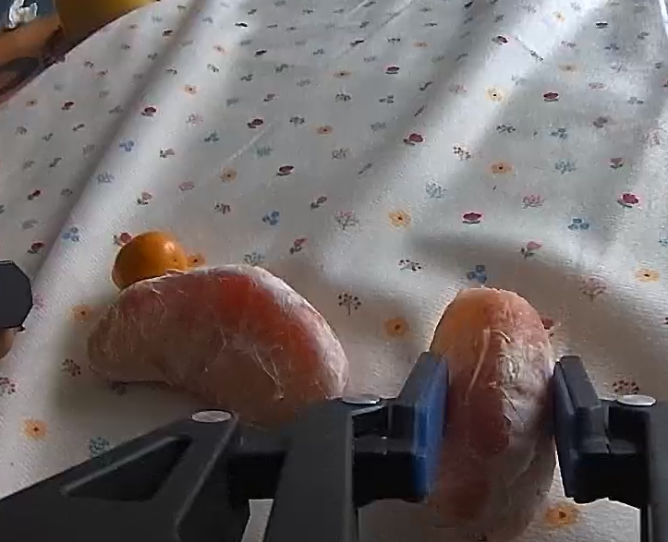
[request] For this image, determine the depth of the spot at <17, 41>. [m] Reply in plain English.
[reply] The estimated depth of the spot at <17, 41> from the camera is 0.517 m.
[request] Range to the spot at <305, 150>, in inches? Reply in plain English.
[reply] The spot at <305, 150> lies at roughly 11.6 in from the camera.
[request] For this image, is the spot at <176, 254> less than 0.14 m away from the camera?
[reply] no
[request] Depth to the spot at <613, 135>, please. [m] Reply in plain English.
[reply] The camera is separated from the spot at <613, 135> by 0.262 m.
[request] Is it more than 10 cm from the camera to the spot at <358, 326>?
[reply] yes
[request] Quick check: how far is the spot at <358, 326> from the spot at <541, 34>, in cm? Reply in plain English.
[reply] As the crow flies, the spot at <358, 326> to the spot at <541, 34> is 20.2 cm.
